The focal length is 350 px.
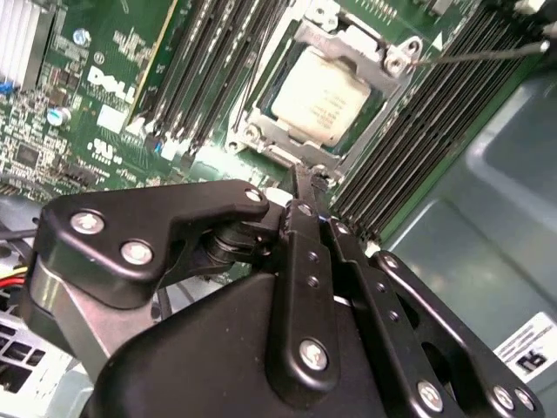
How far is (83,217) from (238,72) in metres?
0.14

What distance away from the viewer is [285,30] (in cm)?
17.4

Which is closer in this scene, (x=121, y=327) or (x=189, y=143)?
(x=121, y=327)

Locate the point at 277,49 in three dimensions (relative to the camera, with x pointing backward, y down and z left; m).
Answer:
(-0.177, -0.082, 0.000)

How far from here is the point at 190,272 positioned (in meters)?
0.10

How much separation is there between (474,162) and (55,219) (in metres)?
0.21

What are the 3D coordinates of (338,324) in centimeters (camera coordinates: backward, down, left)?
(-8.5, 2.9, -1.5)

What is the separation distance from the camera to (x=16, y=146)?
200mm

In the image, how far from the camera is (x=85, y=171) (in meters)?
0.21

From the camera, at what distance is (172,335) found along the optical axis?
61 millimetres

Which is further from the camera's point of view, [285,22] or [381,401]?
[285,22]

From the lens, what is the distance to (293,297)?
75 millimetres

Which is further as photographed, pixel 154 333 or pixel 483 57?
pixel 483 57

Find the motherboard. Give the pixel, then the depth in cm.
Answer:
(113, 113), 19.3 cm

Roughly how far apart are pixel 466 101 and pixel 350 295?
5.97 inches

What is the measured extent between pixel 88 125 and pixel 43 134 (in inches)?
1.09

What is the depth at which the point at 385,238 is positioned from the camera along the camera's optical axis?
230mm

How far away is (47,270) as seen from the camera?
6.8 centimetres
